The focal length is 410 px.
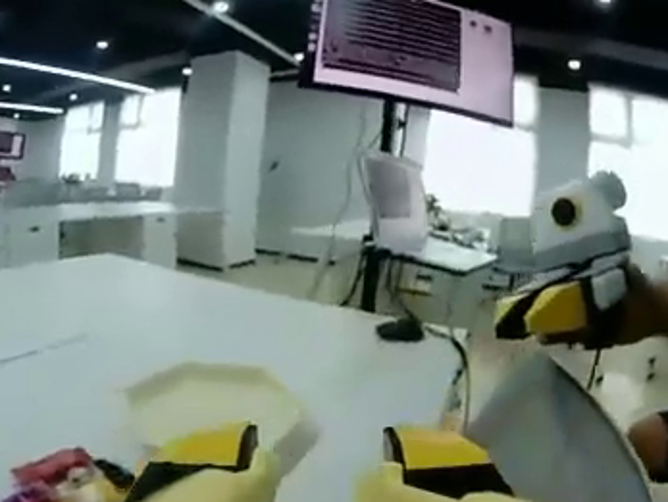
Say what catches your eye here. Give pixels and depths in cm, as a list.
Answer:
- pale hexagonal container (208, 406): 45.4 cm
- stand (393, 129): 112.7 cm

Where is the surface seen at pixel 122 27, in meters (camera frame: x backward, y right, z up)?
(-3.518, -2.297, 2.452)

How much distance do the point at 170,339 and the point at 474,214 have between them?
4198 mm

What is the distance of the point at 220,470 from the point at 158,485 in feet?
0.05

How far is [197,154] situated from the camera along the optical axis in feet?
14.22

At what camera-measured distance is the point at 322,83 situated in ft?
3.03

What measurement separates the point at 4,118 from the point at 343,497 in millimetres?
7284

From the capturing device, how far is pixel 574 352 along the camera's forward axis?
8.069ft

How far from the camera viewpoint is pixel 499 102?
3.276ft

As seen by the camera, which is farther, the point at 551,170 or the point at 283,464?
the point at 551,170

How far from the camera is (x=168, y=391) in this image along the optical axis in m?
0.46

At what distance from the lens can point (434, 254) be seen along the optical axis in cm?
97.1

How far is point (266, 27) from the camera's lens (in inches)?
152.48

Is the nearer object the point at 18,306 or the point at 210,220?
the point at 18,306

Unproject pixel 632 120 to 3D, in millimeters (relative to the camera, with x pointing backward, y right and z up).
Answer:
(-3564, 3443, 1489)

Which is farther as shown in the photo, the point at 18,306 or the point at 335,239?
the point at 335,239

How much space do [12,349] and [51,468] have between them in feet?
1.11

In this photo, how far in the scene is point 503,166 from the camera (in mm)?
4250
